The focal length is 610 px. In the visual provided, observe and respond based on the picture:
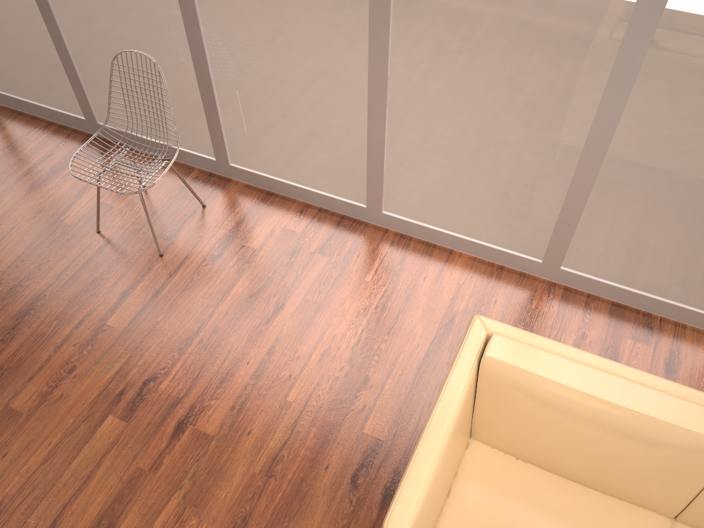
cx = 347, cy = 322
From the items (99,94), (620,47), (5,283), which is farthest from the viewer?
(99,94)

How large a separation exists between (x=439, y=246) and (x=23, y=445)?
7.70ft

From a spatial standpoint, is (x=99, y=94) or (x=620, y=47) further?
(x=99, y=94)

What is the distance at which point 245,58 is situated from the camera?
307 cm

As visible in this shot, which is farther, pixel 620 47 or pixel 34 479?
pixel 34 479

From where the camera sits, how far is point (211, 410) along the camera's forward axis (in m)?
2.86

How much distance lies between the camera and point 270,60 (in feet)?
9.87

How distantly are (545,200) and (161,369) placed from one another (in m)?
2.05

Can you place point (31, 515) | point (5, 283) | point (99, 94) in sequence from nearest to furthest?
point (31, 515) → point (5, 283) → point (99, 94)

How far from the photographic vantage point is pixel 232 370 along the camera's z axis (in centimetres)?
299

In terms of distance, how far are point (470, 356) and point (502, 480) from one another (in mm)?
503

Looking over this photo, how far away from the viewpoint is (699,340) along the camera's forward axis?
10.0ft

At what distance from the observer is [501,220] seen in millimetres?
3131

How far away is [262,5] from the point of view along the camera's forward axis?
2797mm

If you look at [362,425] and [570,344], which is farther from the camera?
[570,344]

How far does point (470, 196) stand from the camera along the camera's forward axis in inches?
122

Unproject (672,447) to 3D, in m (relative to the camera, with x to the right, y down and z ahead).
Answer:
(1.02, 0.39, 1.90)

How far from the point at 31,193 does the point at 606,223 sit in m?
3.34

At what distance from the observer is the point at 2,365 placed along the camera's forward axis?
303 cm

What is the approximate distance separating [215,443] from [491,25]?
2.12 meters

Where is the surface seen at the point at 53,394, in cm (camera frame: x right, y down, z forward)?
(-142, 35, 293)

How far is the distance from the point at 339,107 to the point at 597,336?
1.74 m

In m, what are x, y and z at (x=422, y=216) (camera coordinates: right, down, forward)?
(0.41, -0.59, 3.35)
